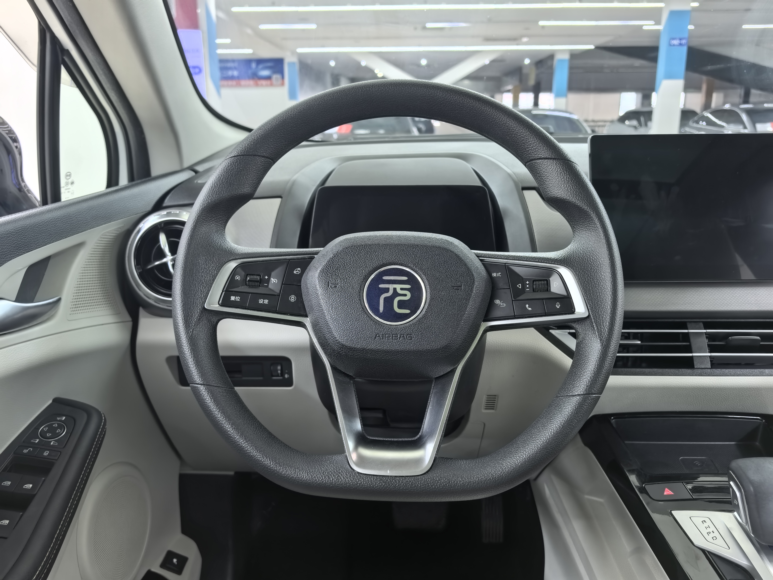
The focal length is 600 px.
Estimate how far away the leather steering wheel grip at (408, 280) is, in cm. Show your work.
Endpoints: (174, 291), (621, 291)
Physical size ≈ 39.7 cm
Size in pixels = 621 - 174 = 447 px
Distance = focal length · physical size / size in pixels = 600 · 39.7 / 447 = 53.3 cm
